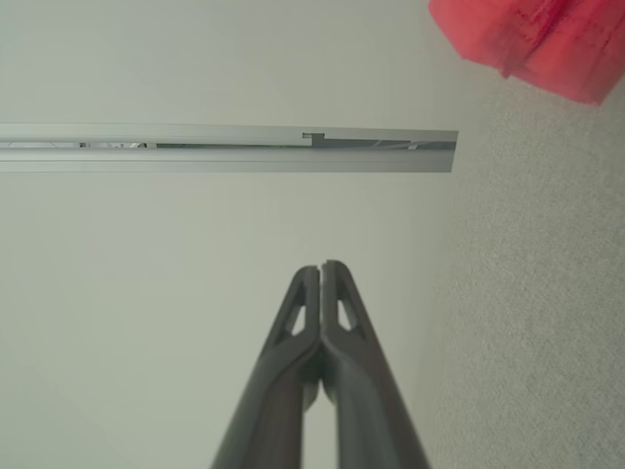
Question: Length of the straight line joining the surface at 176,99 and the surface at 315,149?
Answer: 225 mm

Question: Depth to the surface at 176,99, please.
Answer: 665 mm

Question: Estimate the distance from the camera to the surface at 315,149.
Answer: 694 mm

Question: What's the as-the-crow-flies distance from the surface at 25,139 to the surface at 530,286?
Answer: 755 mm

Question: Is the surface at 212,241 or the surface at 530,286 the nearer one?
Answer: The surface at 530,286

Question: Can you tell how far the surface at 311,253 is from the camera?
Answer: 758 mm

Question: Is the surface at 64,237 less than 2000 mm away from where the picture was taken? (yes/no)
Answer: Yes

